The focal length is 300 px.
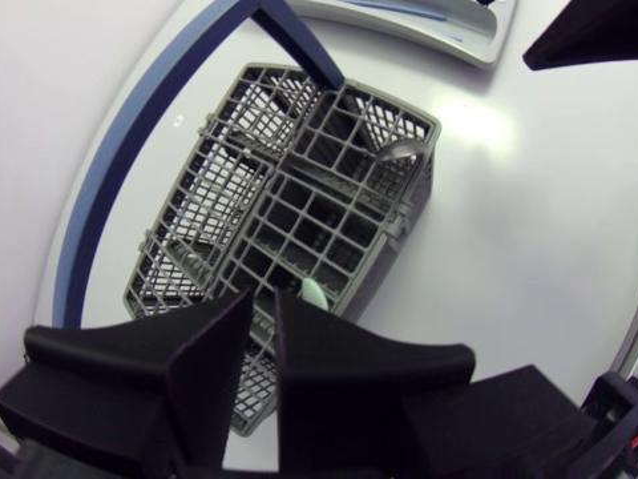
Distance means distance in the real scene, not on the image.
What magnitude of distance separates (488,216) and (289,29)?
216mm

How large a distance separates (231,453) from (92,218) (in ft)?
1.086

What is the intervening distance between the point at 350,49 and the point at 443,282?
0.269 m

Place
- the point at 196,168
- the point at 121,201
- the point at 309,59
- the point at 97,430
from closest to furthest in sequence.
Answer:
the point at 97,430 → the point at 309,59 → the point at 196,168 → the point at 121,201

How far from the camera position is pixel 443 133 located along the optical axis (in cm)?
25.5

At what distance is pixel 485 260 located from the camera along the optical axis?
0.231m

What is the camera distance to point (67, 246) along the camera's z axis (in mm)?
82

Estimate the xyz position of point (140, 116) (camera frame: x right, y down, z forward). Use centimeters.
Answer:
(-5.6, -3.9, 7.8)

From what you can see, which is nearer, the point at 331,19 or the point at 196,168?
the point at 196,168

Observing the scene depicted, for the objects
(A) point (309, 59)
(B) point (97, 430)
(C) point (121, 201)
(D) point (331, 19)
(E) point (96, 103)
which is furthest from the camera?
(E) point (96, 103)

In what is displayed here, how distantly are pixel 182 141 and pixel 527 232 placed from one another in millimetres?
421

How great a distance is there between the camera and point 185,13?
0.436m

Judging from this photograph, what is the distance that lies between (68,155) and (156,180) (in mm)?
317

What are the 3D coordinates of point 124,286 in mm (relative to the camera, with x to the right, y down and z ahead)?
(-285, 76, 376)

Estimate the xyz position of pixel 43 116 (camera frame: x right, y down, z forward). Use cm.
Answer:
(-52.9, -23.2, 36.2)

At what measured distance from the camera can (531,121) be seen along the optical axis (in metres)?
0.224

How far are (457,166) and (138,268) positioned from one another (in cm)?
28.2

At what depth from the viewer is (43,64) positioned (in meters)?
0.304

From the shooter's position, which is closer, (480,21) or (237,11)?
(237,11)

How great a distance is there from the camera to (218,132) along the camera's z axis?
192 millimetres

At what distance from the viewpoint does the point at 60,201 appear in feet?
1.601

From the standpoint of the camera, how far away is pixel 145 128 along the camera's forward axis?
0.265ft

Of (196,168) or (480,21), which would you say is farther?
(480,21)
